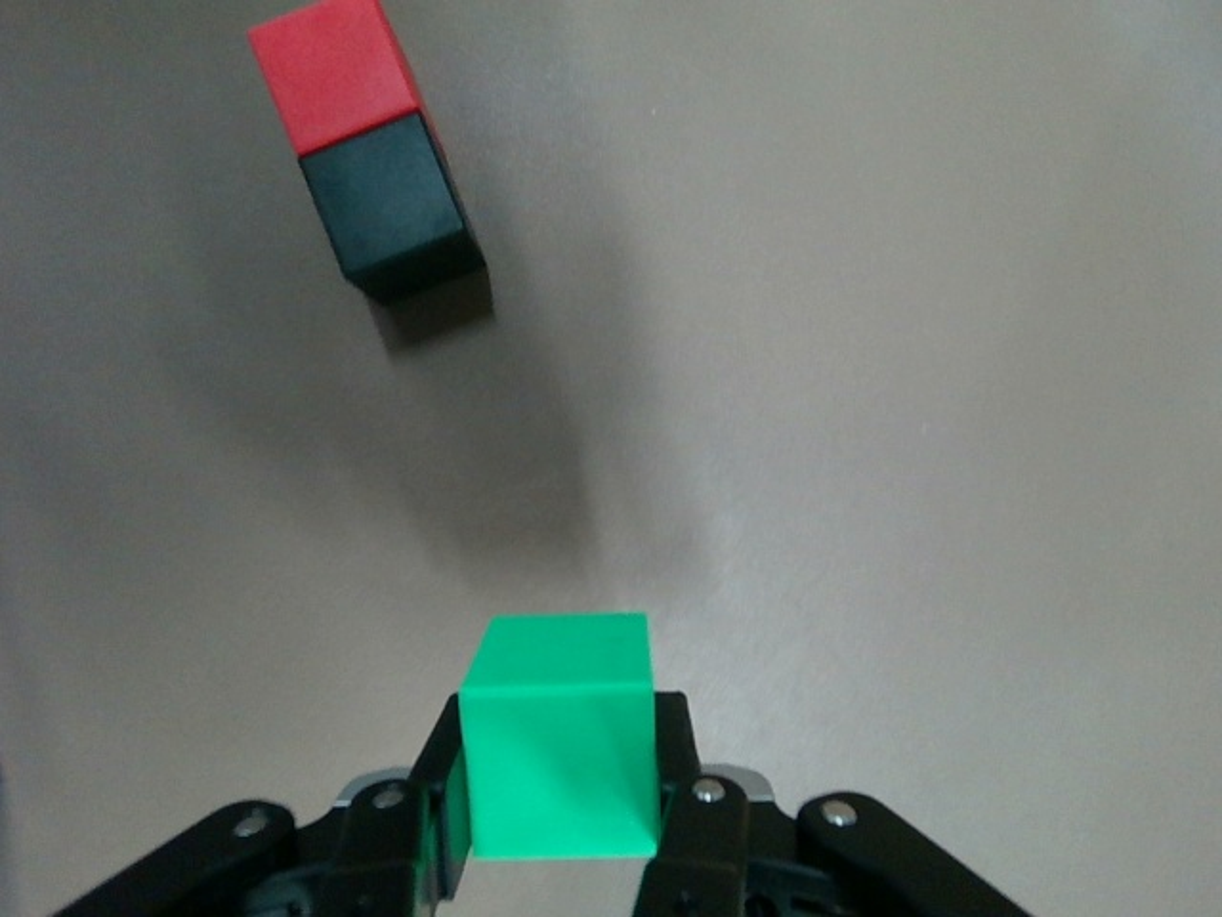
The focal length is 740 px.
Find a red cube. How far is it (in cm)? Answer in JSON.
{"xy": [340, 73], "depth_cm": 18.8}
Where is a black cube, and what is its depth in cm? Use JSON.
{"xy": [392, 209], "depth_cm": 18.9}
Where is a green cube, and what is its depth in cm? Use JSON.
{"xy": [558, 734], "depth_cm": 13.1}
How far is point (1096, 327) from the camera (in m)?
0.235
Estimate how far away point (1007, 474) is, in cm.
23.5
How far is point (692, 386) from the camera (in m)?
0.231
